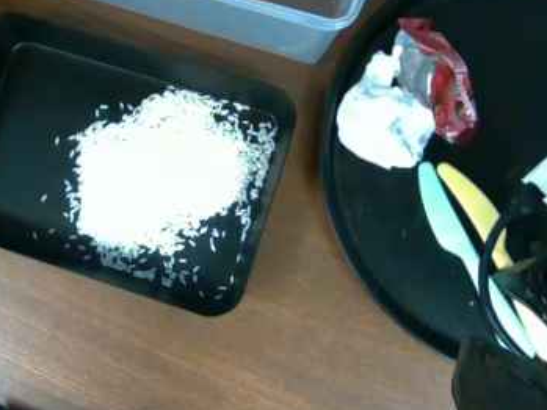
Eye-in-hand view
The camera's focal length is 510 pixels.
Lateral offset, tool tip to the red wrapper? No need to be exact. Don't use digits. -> right: nineteen centimetres
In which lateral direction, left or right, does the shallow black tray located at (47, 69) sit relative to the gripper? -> left
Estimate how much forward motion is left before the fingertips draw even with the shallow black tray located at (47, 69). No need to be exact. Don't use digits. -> thirty-eight centimetres
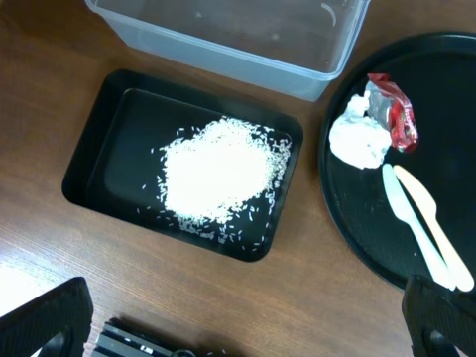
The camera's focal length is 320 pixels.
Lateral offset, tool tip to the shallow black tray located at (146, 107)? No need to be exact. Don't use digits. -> left: fourteen centimetres
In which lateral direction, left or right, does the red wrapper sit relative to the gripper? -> right
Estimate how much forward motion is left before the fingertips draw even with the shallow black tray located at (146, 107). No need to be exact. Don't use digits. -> thirty-eight centimetres
